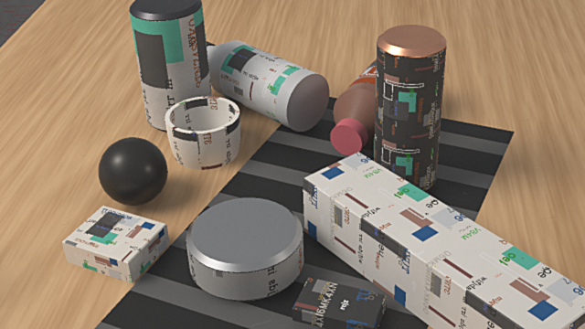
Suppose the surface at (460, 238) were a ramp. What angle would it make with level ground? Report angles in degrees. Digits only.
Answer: 0
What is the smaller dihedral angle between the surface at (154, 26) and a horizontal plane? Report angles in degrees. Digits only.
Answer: 90
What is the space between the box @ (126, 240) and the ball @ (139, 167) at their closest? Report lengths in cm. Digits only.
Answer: 1.3
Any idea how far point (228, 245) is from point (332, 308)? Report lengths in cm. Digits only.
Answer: 8.6
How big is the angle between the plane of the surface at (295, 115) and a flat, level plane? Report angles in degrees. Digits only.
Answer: 90
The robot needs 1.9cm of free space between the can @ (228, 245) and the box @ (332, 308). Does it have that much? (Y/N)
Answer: N.
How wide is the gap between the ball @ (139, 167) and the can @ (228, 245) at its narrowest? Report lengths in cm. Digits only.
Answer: 6.2
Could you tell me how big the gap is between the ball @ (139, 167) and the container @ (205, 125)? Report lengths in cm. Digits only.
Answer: 2.7
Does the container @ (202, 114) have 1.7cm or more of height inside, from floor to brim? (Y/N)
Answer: Y.
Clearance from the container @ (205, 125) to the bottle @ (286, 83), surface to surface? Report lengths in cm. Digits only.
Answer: 3.0
